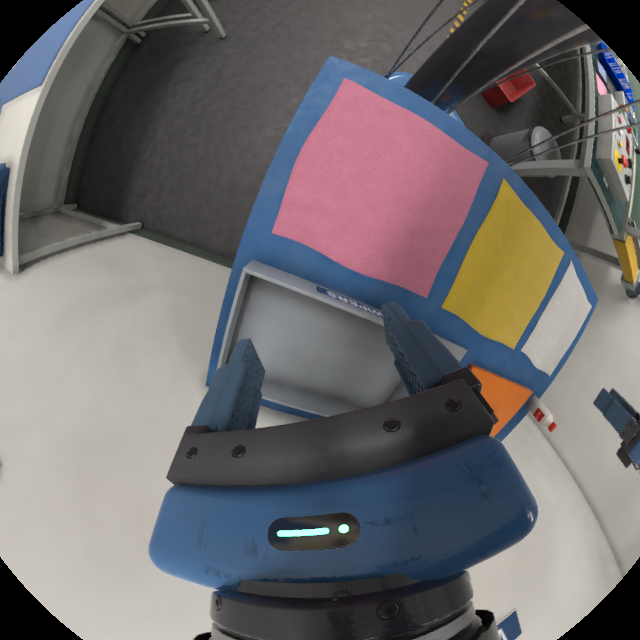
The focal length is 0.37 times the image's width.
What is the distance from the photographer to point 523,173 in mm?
554

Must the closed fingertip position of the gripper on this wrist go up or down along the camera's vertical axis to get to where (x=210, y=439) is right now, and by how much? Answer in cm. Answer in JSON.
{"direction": "down", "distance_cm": 2.5}

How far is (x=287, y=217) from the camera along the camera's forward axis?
292 mm

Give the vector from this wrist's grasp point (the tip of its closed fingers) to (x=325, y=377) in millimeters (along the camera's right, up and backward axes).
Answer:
(10, -85, -247)

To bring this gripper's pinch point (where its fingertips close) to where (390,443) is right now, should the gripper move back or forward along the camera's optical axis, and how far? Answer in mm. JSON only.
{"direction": "back", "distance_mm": 102}

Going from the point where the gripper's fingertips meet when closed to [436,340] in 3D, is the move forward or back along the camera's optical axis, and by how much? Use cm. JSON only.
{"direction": "back", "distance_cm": 5.6}

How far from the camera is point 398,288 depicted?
1.120ft

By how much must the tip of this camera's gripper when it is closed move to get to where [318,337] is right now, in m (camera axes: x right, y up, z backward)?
(-0.002, -0.014, -0.213)

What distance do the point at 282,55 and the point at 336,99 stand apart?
42.84 inches

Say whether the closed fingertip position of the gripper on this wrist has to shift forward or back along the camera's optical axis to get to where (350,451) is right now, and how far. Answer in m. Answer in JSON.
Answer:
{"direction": "back", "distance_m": 0.101}

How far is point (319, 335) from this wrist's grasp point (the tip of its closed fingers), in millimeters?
212

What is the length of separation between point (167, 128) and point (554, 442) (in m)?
2.571

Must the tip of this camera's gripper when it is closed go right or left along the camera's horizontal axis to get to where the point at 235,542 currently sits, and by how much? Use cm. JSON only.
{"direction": "left", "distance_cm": 1.8}

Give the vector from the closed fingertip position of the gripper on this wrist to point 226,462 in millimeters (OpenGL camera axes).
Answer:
(-26, -27, 97)

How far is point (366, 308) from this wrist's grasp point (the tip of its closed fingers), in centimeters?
19.1

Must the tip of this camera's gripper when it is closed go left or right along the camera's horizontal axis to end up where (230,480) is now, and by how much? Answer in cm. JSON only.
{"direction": "left", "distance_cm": 2.3}

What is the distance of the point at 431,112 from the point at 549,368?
2.267 feet

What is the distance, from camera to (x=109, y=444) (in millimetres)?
215

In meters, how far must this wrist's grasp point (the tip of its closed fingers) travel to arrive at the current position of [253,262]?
0.197

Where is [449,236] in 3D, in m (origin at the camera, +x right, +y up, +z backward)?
(0.192, 0.124, -0.306)
